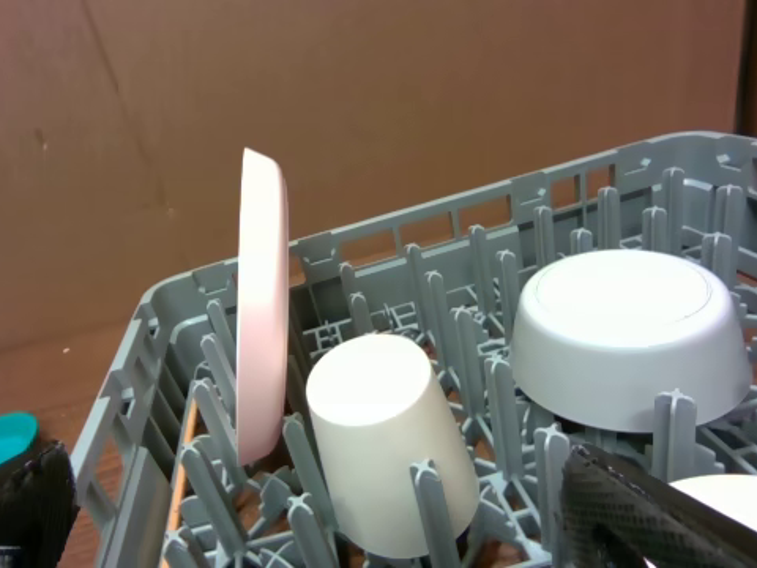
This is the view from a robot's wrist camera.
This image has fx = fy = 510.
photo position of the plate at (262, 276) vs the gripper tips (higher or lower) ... higher
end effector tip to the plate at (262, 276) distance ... 5.5 inches
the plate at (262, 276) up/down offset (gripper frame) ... 0.8 inches down
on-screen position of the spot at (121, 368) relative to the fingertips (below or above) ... above
